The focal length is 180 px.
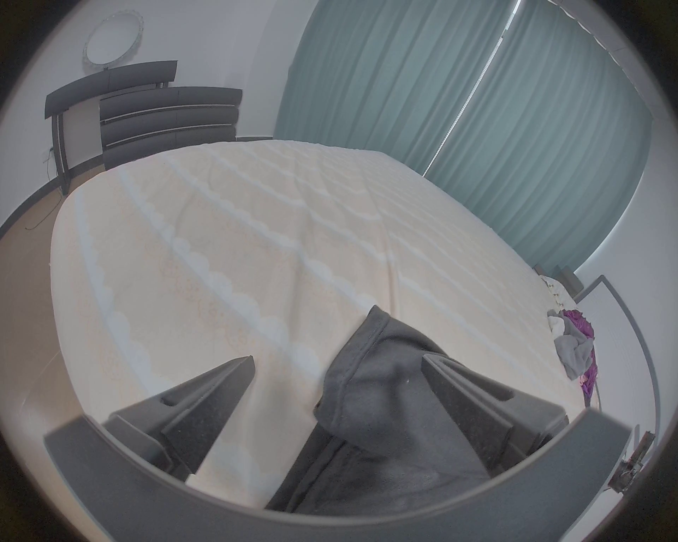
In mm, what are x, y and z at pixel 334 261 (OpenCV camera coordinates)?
(-4, -10, 187)

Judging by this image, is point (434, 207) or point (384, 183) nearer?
point (384, 183)

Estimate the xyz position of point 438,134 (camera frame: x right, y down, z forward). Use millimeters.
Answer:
(761, -1039, 1077)

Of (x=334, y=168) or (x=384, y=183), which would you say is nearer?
(x=334, y=168)

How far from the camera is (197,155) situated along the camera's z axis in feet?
0.783

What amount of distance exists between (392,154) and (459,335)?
158.0 centimetres

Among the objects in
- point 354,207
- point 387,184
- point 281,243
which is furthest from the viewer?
point 387,184

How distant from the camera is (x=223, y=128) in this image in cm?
120.3

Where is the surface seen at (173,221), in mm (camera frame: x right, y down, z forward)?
(-162, -49, 139)

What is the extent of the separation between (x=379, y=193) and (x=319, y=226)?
0.245 metres

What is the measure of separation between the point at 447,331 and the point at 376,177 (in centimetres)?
47.2

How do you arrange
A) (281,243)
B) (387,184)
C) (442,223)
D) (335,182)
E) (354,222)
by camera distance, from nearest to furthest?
(281,243), (354,222), (335,182), (442,223), (387,184)

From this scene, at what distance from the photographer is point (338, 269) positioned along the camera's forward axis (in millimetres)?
183

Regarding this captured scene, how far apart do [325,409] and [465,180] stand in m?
1.660

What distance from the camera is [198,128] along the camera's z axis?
102.4 cm

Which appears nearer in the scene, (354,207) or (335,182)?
(354,207)

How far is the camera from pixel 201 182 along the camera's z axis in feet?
0.635

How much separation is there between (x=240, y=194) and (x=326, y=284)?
0.529 ft

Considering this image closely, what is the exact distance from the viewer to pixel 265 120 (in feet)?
4.936

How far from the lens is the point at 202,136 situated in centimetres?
109.3

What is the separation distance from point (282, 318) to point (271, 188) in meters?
0.198

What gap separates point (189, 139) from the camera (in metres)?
1.014

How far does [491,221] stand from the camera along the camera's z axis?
1.199 meters
